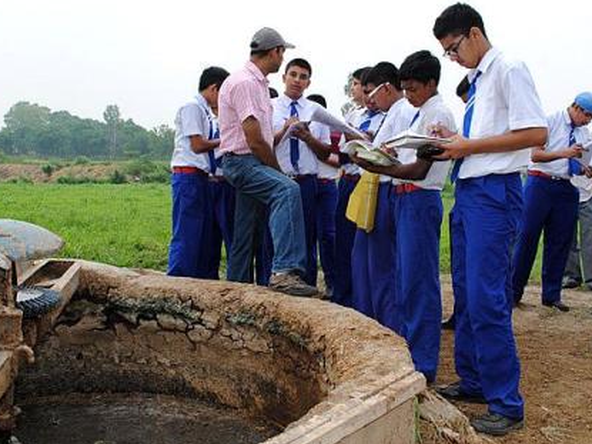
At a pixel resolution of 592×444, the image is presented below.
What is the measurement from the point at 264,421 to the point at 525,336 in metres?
2.24

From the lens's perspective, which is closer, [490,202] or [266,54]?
[490,202]

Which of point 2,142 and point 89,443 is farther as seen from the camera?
point 2,142

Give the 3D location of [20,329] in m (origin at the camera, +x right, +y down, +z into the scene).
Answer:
(-1.27, 0.49, 3.38)

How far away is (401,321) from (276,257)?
2.77ft

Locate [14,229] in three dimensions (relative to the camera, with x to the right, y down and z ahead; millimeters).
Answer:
(-2597, 65, 6755)

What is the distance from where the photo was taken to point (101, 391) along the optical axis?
472 cm

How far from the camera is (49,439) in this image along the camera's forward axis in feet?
13.5

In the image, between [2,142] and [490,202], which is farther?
[2,142]

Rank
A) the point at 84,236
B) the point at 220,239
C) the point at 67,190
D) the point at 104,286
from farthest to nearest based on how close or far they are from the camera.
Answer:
the point at 67,190 > the point at 84,236 > the point at 220,239 > the point at 104,286

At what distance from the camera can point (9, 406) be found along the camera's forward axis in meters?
3.37

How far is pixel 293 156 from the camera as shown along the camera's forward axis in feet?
19.4

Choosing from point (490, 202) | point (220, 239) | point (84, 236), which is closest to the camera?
point (490, 202)

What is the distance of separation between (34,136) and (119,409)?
64261 mm

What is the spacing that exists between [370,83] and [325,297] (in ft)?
6.34

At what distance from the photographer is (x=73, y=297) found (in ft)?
15.3

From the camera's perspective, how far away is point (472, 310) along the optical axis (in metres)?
3.33

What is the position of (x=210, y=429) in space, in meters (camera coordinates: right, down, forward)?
(-0.49, 1.19, 4.21)

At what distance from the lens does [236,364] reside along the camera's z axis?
4.30m

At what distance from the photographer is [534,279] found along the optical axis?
317 inches

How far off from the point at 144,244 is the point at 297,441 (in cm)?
851

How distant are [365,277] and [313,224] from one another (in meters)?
1.60

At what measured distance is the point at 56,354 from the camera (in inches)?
185
